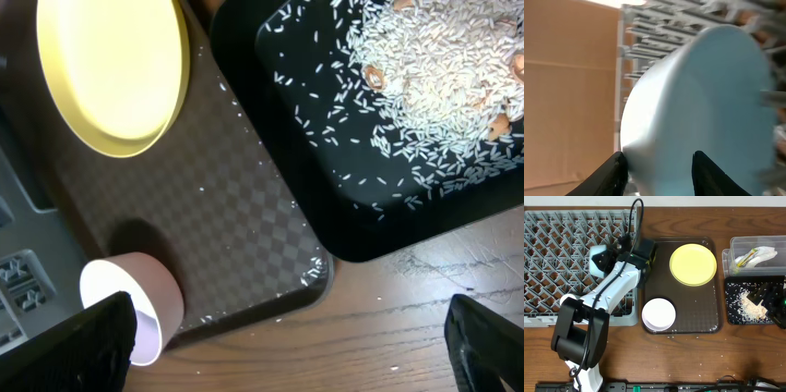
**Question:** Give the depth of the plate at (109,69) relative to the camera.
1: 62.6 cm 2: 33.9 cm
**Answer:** 2

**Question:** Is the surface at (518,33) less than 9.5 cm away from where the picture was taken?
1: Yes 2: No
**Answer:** 2

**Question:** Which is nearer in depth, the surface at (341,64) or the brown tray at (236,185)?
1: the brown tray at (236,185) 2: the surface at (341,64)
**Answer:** 2

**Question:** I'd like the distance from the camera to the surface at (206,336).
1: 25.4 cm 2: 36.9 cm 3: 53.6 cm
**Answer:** 2

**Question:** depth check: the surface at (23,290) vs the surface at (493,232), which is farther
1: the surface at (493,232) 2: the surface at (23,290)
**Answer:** 2

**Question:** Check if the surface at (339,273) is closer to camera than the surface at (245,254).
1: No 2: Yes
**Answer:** 2

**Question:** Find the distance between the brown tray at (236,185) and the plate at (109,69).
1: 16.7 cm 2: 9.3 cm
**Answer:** 1

